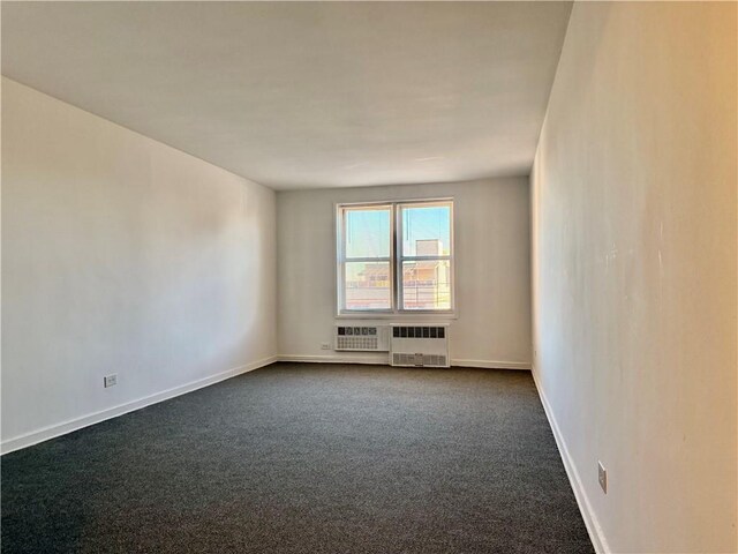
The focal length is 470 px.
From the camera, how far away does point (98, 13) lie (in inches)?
92.5

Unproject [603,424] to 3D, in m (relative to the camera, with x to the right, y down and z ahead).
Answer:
(0.92, 0.57, 1.82)

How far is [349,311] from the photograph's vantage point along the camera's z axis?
662cm

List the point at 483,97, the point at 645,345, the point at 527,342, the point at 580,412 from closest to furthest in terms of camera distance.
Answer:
the point at 645,345 → the point at 580,412 → the point at 483,97 → the point at 527,342

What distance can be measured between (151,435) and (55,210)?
1.81 metres

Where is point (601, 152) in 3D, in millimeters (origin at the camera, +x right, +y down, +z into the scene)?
(890, -475, 1789)

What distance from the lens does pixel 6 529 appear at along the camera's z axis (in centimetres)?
212

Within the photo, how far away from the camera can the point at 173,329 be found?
4680mm

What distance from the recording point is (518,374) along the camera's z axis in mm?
5648

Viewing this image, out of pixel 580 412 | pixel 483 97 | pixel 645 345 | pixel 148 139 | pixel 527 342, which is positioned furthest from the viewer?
pixel 527 342

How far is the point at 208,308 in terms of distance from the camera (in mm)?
5273

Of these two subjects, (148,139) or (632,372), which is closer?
(632,372)

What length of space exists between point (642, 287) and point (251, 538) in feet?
6.07

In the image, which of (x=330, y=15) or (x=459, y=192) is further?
(x=459, y=192)

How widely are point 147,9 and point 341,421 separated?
3.02 metres

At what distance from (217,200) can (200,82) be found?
2.44 metres

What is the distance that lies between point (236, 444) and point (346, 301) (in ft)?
11.8

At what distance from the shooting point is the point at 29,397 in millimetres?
3232

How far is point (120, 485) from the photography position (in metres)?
2.59

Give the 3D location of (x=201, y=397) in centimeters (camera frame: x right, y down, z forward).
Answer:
(-165, 119, 460)

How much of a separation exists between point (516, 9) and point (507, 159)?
114 inches

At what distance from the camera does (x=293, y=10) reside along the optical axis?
7.67ft

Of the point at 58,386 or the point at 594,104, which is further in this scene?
the point at 58,386
